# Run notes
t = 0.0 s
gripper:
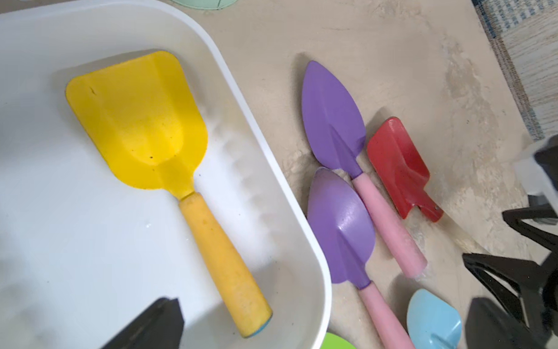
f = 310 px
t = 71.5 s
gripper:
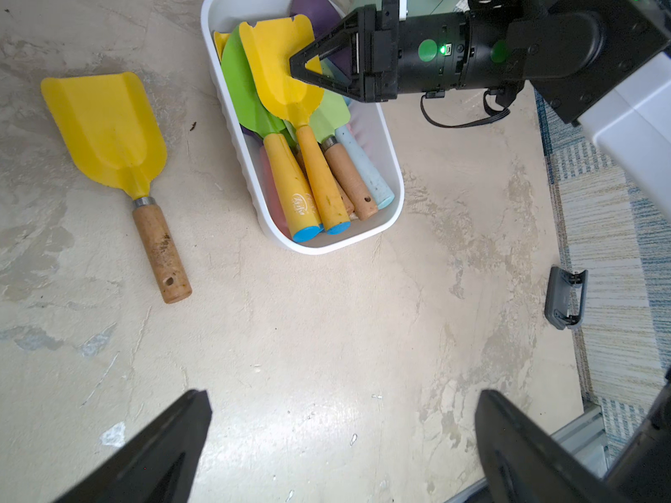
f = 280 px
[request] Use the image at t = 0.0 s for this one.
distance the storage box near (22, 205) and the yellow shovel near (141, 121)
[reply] 80 mm
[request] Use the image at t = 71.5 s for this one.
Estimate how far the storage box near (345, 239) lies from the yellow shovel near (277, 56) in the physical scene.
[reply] 173 mm
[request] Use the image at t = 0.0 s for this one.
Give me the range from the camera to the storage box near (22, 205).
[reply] 216 mm
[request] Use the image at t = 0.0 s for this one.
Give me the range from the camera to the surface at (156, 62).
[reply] 229 mm
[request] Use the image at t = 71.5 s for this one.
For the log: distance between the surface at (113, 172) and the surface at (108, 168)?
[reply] 4 mm
